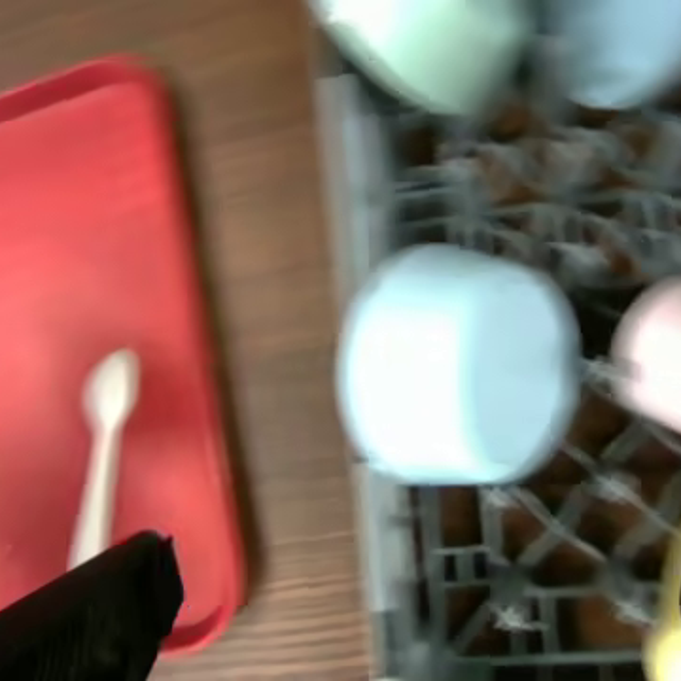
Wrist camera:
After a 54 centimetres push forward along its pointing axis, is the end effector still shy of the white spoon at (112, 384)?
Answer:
No
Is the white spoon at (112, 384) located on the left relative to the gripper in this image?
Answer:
Yes
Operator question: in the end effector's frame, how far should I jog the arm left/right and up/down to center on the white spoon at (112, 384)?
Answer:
20.9 centimetres to the left, 12.6 centimetres down
